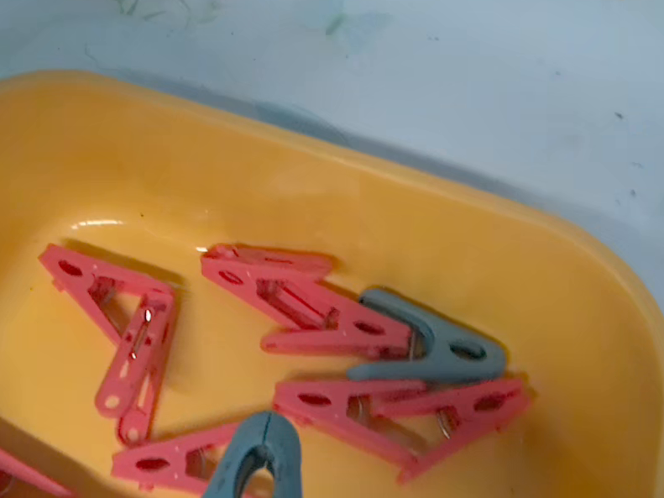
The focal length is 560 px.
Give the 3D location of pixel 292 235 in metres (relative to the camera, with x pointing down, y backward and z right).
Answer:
(-0.003, -0.224, -0.016)

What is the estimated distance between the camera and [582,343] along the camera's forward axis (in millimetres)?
192

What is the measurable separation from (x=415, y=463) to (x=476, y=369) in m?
0.040

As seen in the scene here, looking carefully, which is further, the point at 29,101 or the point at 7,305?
the point at 7,305

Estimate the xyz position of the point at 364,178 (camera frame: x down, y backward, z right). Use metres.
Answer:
(-0.019, -0.193, 0.010)

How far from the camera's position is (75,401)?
0.690 ft

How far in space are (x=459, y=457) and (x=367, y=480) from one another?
36 mm

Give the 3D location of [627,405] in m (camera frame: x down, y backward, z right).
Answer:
(0.044, -0.169, 0.086)

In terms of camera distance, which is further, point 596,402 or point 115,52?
point 115,52

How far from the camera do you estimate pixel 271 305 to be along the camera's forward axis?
226mm

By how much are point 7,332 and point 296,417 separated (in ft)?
0.411

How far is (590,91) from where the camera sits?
0.985ft

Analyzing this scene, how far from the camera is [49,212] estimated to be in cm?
23.6

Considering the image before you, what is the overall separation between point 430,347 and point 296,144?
0.280 feet

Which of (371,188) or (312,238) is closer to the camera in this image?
(371,188)

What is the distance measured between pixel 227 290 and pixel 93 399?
68 mm

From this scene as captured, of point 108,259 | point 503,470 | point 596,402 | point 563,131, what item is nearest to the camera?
point 596,402

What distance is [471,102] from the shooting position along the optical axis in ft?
0.966

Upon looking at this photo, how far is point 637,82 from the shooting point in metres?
0.304

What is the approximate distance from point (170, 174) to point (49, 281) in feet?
0.234

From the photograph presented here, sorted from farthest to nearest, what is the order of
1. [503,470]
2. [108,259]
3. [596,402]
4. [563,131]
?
[563,131] > [108,259] > [503,470] > [596,402]

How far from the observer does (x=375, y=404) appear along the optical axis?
208mm

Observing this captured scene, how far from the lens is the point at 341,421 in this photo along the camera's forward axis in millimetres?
201
